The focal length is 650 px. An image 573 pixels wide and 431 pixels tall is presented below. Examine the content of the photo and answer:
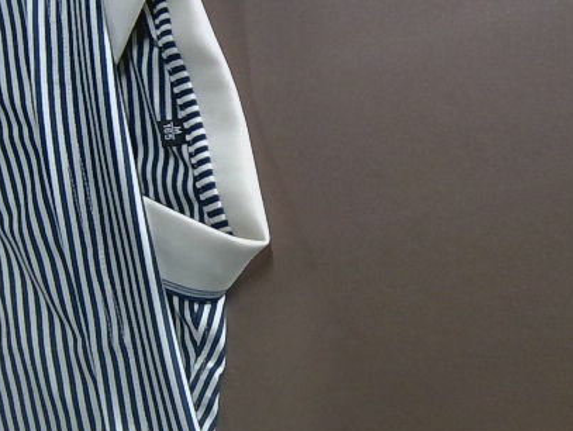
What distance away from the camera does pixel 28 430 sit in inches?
14.00

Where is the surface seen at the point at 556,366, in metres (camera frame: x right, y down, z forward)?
(0.124, 0.069, 0.295)

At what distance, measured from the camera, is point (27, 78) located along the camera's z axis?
1.189ft

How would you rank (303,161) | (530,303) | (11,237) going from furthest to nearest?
1. (11,237)
2. (303,161)
3. (530,303)

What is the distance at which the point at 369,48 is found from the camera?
1.058ft

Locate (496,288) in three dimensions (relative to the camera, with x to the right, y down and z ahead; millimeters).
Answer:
(99, 34, 303)

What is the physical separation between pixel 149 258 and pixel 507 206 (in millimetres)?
177

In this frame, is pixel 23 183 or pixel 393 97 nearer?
pixel 393 97

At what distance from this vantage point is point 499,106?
1.003 ft

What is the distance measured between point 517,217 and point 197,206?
0.517 feet

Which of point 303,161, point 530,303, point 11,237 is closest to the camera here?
point 530,303

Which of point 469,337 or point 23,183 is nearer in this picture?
point 469,337

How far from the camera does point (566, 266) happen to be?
0.29m

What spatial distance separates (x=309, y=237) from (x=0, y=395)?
0.19m

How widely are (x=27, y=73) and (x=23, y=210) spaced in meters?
0.07

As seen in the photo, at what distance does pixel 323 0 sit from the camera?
329 mm

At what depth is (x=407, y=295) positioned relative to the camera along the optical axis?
313mm

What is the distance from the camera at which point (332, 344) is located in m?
0.32

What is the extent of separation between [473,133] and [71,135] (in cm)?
20.9

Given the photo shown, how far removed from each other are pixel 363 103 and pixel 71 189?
159mm

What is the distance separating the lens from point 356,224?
0.32m

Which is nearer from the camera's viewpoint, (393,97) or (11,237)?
(393,97)

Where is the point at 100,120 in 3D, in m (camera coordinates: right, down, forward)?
(-0.096, -0.049, 0.340)
